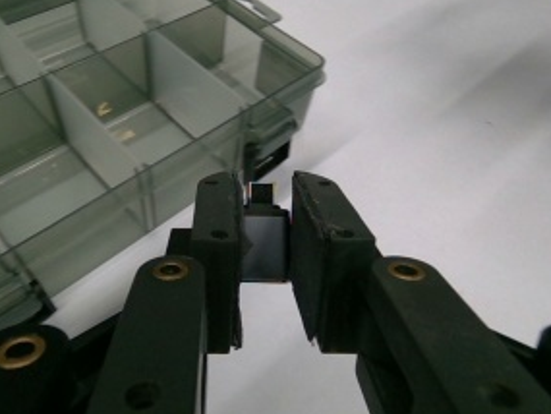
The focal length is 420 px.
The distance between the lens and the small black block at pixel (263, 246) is 9.2 cm.
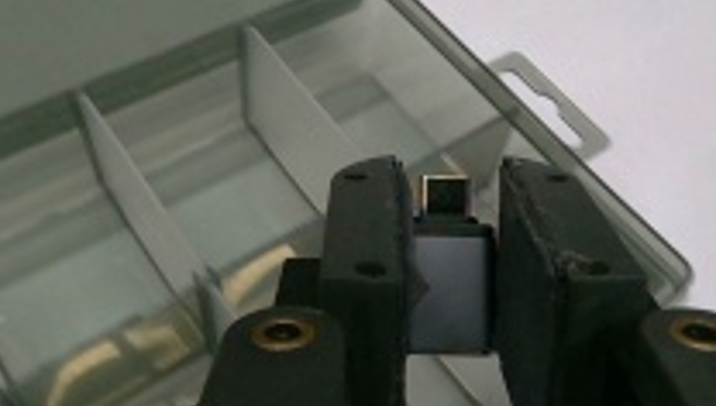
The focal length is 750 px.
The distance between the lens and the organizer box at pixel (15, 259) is 20.8 cm.
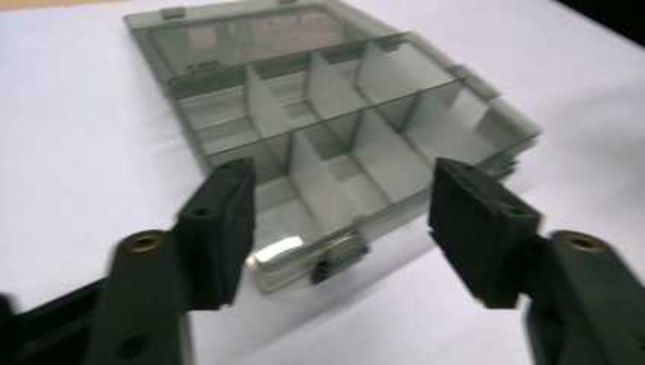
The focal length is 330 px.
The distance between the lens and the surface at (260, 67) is 21.5 cm.
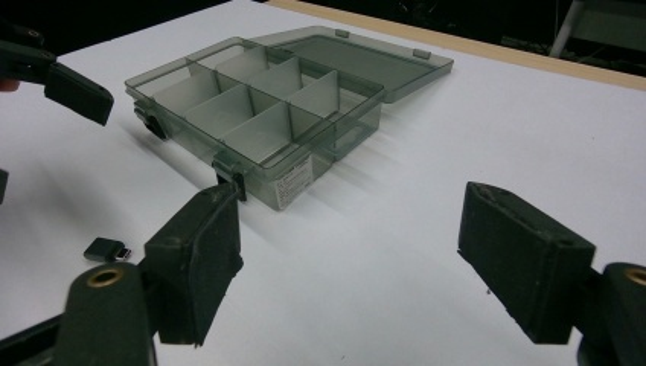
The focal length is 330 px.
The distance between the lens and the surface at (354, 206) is 23.1 cm.
